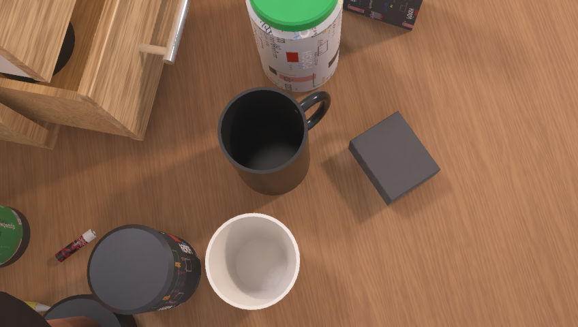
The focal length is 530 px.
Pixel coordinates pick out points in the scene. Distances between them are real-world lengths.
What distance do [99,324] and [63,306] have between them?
0.040m

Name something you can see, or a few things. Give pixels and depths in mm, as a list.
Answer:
- cup (252, 261): 535 mm
- battery (75, 245): 543 mm
- mug (270, 137): 564 mm
- can (142, 270): 433 mm

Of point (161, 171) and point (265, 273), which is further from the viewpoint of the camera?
point (161, 171)

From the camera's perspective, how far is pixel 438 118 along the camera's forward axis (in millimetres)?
562

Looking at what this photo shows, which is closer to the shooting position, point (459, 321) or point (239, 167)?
point (239, 167)

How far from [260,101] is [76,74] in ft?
0.740

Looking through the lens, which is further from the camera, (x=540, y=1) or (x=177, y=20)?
(x=540, y=1)

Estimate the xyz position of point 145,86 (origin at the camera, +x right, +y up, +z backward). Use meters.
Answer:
(-0.146, 0.079, -0.536)

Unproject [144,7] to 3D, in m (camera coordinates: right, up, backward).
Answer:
(-0.136, 0.148, -0.499)

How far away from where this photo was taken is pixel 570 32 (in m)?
0.576

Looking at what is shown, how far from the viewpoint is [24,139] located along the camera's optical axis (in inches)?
21.78

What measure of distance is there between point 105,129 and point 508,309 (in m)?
0.444

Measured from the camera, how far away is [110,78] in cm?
45.6

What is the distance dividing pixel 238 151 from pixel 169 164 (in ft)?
0.256

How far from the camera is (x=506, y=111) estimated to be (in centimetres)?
56.0

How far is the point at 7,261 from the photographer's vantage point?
539 mm

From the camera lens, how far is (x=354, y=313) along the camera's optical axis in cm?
52.2

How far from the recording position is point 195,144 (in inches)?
22.47
